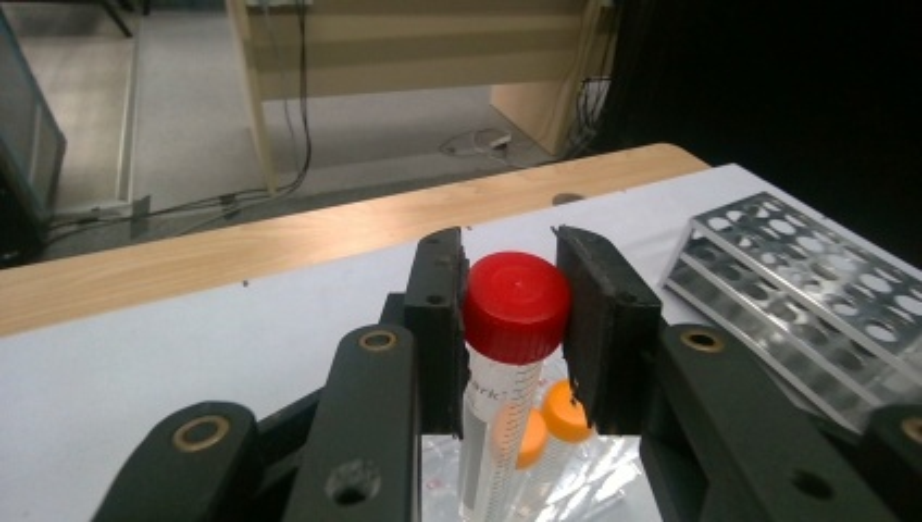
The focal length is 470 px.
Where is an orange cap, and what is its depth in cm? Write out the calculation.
Position in the image: (562, 409)
Endpoints: (553, 385), (574, 442)
Apparent span = √((574 - 553)² + (442 - 385)²) = 61 px
Actual span ≈ 2.1 cm
Depth = focal length × actual span / apparent span = 470 × 2.1 / 61 = 16.2 cm
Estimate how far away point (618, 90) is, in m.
1.449
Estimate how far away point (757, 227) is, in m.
0.364
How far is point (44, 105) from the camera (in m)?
1.471
